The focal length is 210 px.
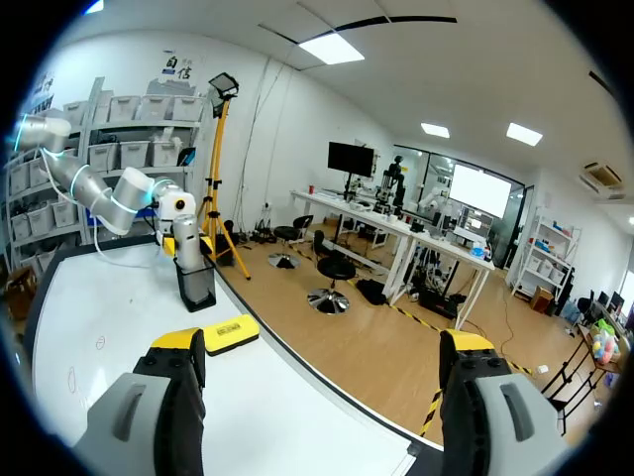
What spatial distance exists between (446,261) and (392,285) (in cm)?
197.2

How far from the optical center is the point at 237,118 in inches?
84.18

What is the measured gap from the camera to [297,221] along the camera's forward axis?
201.4 cm

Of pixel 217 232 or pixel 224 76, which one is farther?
pixel 217 232

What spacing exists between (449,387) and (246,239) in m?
2.824

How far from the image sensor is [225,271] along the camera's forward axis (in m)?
1.923

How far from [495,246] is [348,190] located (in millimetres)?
4413

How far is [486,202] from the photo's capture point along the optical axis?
57.91 inches

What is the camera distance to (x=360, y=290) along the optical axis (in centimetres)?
210.9

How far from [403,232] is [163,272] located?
170.0 centimetres

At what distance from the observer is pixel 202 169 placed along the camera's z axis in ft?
6.736

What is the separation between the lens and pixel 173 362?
0.062 metres

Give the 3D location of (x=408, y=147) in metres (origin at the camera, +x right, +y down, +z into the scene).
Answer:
(2.425, -2.683, 5.081)

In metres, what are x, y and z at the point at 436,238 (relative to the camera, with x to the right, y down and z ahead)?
(1.023, -0.039, 1.678)

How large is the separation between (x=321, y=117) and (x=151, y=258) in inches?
137.78

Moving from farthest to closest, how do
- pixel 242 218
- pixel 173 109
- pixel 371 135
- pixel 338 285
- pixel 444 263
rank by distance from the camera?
pixel 371 135 → pixel 444 263 → pixel 242 218 → pixel 338 285 → pixel 173 109

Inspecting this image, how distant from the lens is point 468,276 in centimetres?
311.8

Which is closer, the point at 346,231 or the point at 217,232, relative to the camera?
the point at 217,232

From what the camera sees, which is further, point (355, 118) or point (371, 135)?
point (371, 135)

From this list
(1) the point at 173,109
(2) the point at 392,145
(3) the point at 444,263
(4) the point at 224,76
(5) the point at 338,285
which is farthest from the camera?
(2) the point at 392,145

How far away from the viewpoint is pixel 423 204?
270.9 cm

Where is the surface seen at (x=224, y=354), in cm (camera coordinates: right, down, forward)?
(-16.8, 19.2, 29.4)

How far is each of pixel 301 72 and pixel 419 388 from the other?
400.8 cm
